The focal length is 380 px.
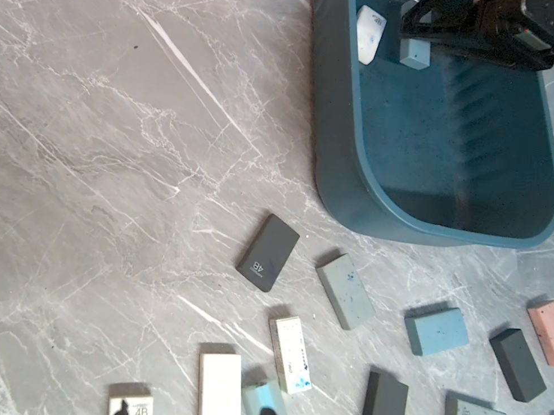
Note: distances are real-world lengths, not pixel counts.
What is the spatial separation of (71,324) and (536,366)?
345mm

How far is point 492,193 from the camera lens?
0.336m

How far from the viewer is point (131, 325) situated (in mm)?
214

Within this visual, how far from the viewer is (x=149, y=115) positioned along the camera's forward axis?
0.251m

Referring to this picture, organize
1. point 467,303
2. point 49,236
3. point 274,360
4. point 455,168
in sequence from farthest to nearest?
point 455,168, point 467,303, point 274,360, point 49,236

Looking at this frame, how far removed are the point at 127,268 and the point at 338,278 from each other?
144 millimetres

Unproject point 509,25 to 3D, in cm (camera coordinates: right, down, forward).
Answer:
(12.5, -9.5, 24.6)

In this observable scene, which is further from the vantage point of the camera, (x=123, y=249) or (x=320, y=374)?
(x=320, y=374)

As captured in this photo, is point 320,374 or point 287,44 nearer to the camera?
point 320,374

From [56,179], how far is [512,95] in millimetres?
342

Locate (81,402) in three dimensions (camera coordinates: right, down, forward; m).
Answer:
(-0.109, 0.103, 0.192)

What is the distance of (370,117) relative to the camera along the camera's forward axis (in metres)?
0.335

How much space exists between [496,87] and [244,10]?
0.210m

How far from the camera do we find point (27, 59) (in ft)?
0.726

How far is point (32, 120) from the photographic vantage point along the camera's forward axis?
0.703 feet

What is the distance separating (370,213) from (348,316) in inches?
2.77

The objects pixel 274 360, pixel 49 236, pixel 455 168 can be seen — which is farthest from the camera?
pixel 455 168

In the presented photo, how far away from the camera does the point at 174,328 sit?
0.226m

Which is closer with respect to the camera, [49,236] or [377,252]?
[49,236]

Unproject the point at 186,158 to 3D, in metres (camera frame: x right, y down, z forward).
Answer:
(-0.064, -0.032, 0.256)

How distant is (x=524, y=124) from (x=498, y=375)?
0.587ft

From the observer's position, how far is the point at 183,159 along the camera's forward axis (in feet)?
0.835

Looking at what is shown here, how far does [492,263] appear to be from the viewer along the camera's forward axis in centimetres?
35.9
